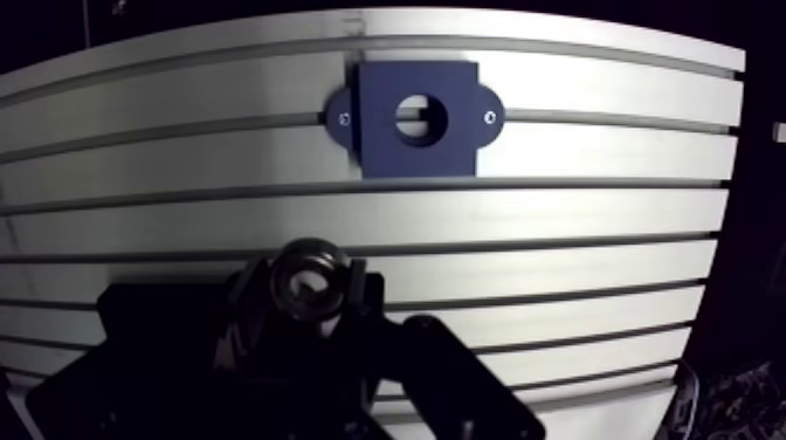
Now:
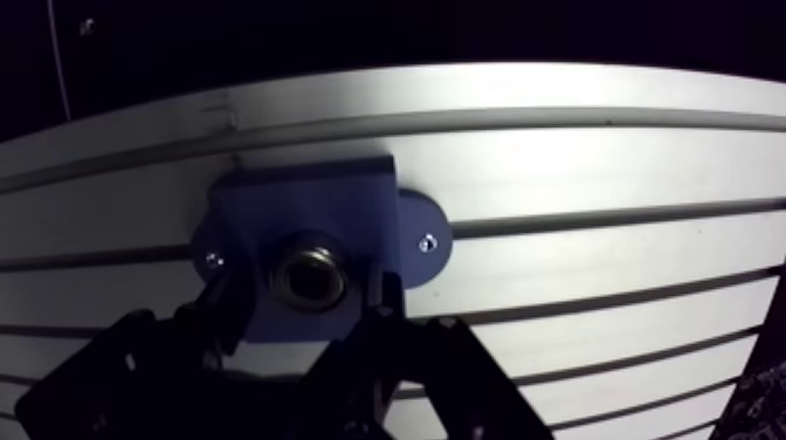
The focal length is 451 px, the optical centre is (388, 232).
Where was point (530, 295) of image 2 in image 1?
[551, 169]
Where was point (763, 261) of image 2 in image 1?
[718, 173]
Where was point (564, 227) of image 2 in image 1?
[573, 122]
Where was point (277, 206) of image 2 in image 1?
[402, 77]
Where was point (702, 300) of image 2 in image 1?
[674, 195]
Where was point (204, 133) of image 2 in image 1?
[344, 35]
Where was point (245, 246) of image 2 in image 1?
[375, 103]
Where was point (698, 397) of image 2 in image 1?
[680, 290]
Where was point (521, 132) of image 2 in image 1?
[546, 55]
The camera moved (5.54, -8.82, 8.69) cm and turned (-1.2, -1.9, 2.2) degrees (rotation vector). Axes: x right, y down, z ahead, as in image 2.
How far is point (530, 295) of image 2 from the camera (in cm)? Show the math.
Same point in image 1: (551, 169)
Lens distortion: too large to triangulate
Depth by eye ≈ 21.6 cm
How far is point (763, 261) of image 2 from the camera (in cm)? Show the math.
Same point in image 1: (718, 173)
Lens distortion: too large to triangulate
Depth by eye ≈ 21.3 cm
